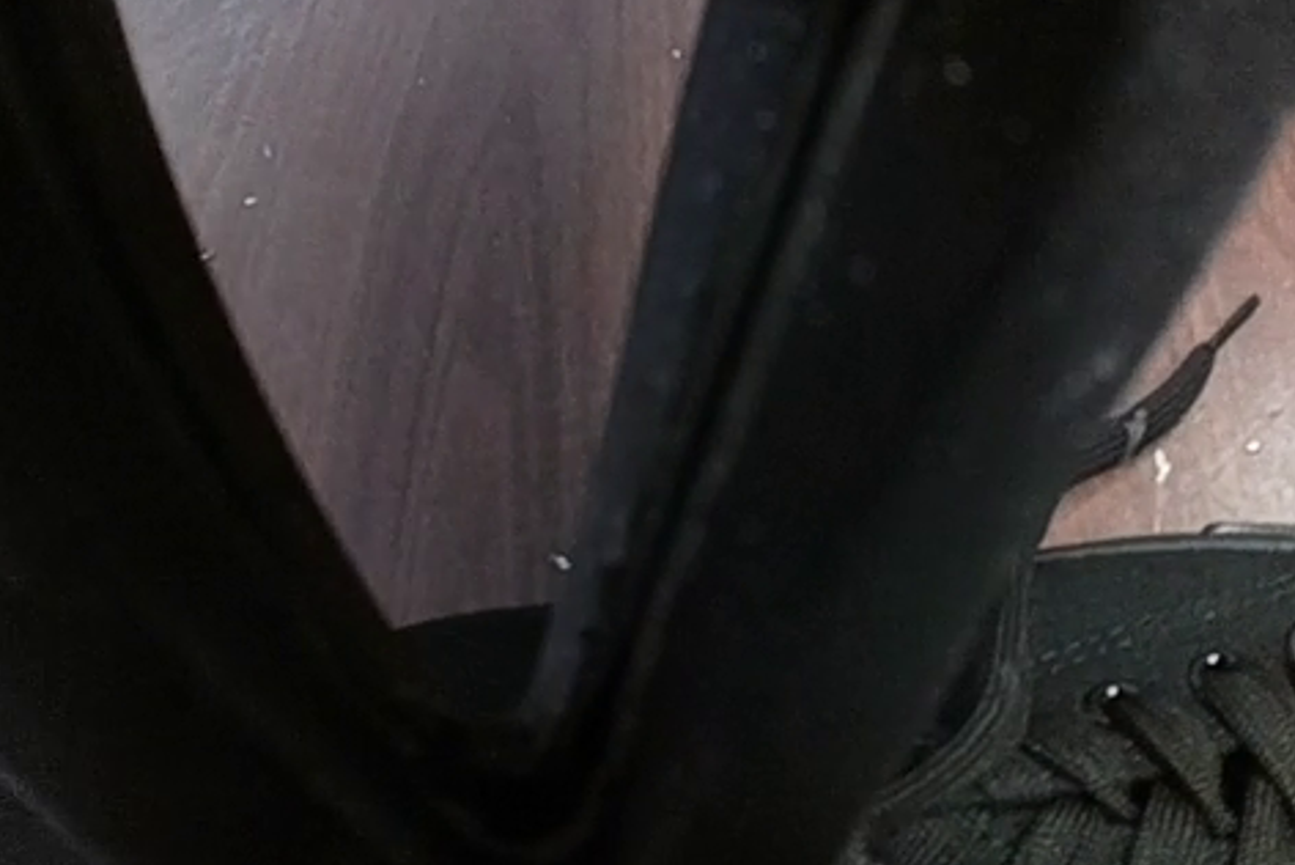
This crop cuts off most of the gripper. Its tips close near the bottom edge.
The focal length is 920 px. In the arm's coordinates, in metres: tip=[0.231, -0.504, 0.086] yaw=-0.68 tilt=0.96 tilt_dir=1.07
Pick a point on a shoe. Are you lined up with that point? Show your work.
Shoe: at (1285, 770)
Where the gripper would land if it went straight down: (874, 859)
Error right in the image ≈ 0.064 m
Error up in the image ≈ 0.007 m
Image right, in the arm's axes = (cos(yaw), sin(yaw)) = (cos(-0.68), sin(-0.68)) = (0.778, -0.629)
Image up, in the arm's axes = (-sin(yaw), cos(yaw)) = (0.629, 0.778)
Move = error right × image right + error up × image up = 0.064 × (0.778, -0.629) + 0.007 × (0.629, 0.778) = (0.054, -0.035) m
Target = tip + move = (0.231, -0.504) + (0.054, -0.035) = (0.285, -0.539) m
Distance to move = √(0.054² + (-0.035)²) = 0.064 m
Lined up (within 0.02 m)? 0.064 ≥ 0.02, so no
